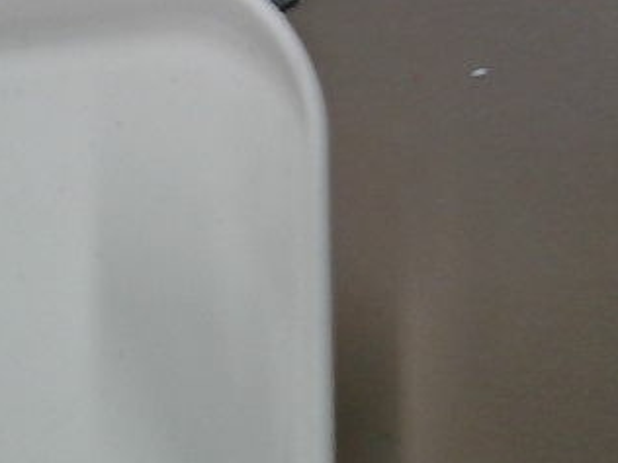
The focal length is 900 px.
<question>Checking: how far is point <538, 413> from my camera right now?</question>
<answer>Around 28.1 cm.</answer>
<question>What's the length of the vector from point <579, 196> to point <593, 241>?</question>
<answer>My estimate is 1.4 cm.</answer>
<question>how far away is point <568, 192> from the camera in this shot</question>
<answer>Close to 27.8 cm.</answer>
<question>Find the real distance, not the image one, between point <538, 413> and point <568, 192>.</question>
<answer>About 6.8 cm, straight-line.</answer>
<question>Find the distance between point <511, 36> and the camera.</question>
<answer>The camera is 28.4 cm from point <511, 36>.</answer>
